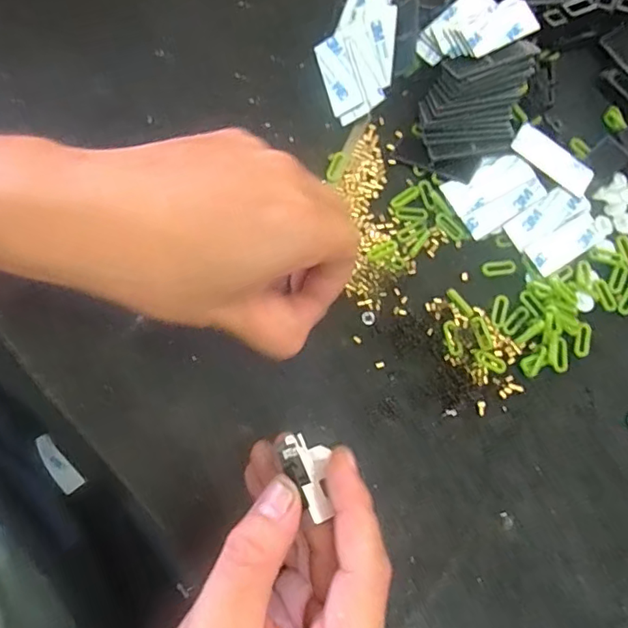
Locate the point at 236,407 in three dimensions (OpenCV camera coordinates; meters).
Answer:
(-0.042, 0.051, 0.276)

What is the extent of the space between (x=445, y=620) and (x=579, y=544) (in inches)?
3.17

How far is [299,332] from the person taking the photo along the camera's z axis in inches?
9.37

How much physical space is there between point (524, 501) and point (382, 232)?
0.165 meters

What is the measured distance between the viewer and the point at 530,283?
0.956ft

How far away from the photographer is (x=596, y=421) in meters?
0.279

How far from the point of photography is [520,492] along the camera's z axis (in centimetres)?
26.9

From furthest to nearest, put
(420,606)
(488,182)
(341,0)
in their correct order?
1. (341,0)
2. (488,182)
3. (420,606)

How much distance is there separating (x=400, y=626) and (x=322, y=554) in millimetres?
80

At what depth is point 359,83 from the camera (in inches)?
12.23

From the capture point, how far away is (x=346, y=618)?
7.49 inches

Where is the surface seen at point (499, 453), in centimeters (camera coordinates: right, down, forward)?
(10.0, 7.5, 27.4)

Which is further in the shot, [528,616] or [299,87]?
[299,87]

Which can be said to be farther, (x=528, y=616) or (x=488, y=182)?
(x=488, y=182)

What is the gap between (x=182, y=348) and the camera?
0.283 m

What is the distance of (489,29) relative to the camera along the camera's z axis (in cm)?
30.5

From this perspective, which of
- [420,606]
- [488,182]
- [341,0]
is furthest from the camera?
[341,0]

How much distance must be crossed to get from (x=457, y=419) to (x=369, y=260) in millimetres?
100

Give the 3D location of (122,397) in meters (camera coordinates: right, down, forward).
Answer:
(-0.104, 0.045, 0.278)

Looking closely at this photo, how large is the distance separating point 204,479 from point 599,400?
219 mm

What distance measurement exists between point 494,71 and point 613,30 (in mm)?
88

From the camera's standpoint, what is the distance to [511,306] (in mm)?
291

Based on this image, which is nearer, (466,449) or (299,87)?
(466,449)
